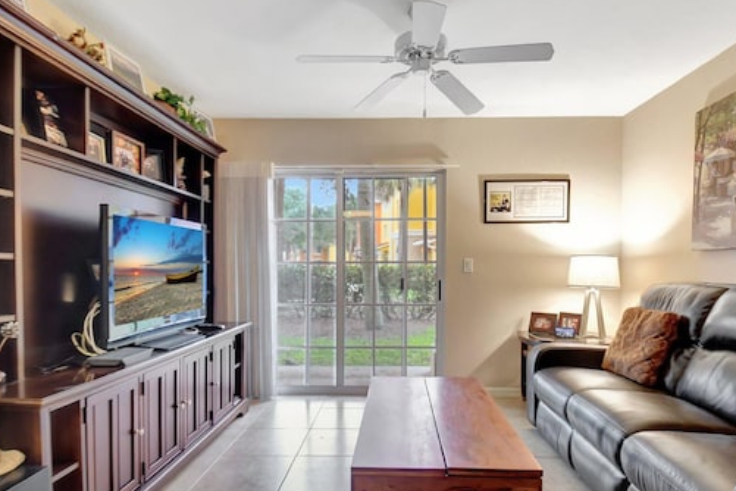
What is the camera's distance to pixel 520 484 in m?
1.43

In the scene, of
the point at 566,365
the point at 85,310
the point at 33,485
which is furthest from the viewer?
the point at 566,365

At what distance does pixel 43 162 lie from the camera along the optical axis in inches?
77.0

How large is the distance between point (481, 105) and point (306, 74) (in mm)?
1200

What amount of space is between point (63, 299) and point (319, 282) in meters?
1.99

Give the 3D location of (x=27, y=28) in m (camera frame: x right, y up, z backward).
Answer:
(-1.34, 0.85, -1.66)

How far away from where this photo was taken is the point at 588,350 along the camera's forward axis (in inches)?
106

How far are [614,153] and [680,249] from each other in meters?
1.13

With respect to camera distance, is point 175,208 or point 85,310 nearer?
point 85,310

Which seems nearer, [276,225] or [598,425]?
[598,425]

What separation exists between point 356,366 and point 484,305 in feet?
4.20

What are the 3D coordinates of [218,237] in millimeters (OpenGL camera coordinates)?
(-1311, 70, -3645)

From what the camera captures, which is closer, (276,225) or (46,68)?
(46,68)

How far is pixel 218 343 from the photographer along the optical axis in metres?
2.88

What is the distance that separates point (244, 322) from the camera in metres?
3.40

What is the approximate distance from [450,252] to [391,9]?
209 cm

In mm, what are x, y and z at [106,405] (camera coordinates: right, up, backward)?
(-1141, -697, -1820)

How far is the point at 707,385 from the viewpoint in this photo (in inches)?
77.2

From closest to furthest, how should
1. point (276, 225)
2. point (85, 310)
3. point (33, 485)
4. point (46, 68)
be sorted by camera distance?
point (33, 485), point (46, 68), point (85, 310), point (276, 225)

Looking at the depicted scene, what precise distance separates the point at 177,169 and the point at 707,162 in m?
3.51

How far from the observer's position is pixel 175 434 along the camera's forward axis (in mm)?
2361

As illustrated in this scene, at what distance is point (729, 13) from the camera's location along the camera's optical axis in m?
2.09

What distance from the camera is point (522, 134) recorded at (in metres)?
3.62
